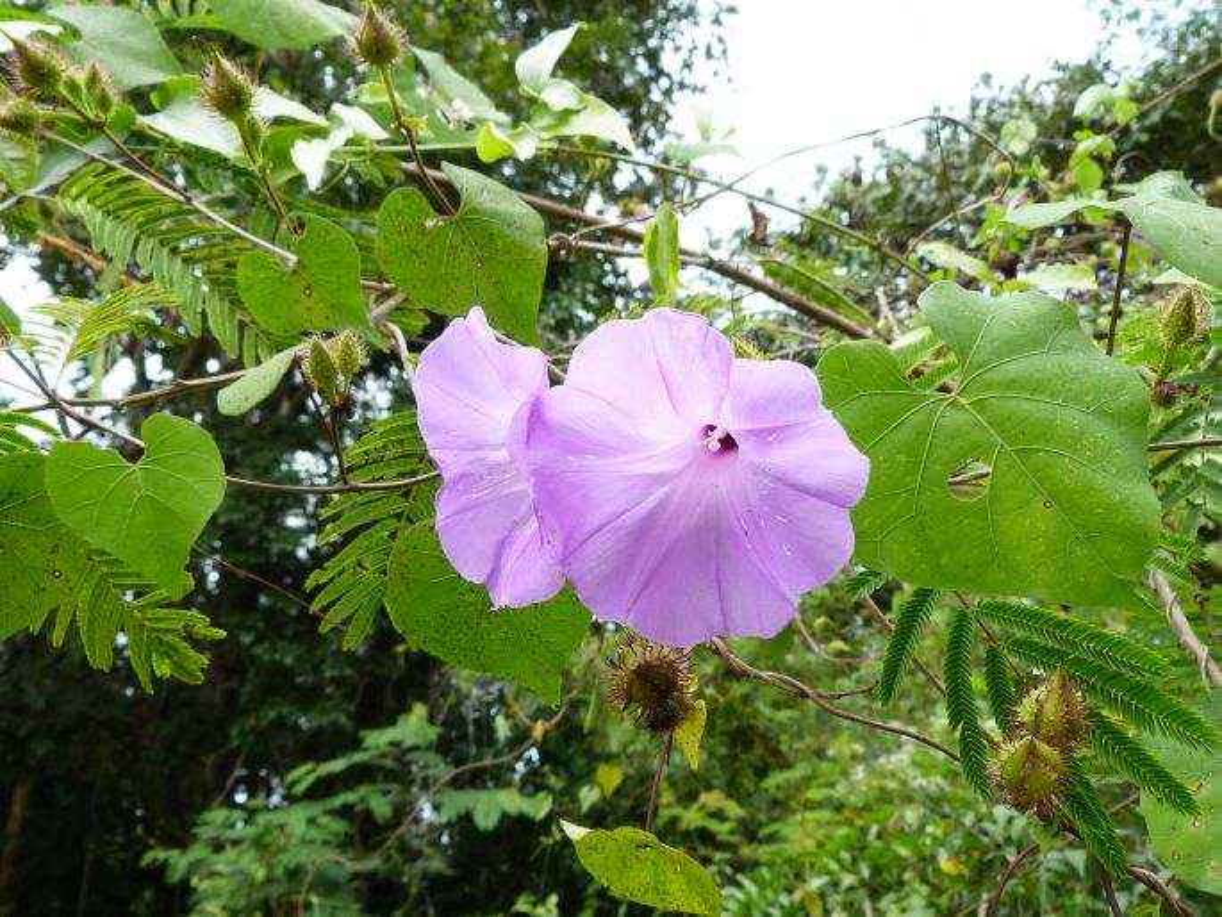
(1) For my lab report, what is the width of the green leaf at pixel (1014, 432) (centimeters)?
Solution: Roughly 7.1cm.
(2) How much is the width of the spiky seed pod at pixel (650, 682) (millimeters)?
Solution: I'd say 19mm.
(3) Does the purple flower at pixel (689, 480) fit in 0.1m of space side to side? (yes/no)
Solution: yes
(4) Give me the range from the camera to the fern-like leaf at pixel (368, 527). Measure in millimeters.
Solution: I'd say 354mm.
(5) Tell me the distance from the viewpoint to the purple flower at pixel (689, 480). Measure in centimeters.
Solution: Estimated at 24.6cm.
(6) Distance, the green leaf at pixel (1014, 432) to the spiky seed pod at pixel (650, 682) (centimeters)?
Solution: Somewhere around 9.4cm.
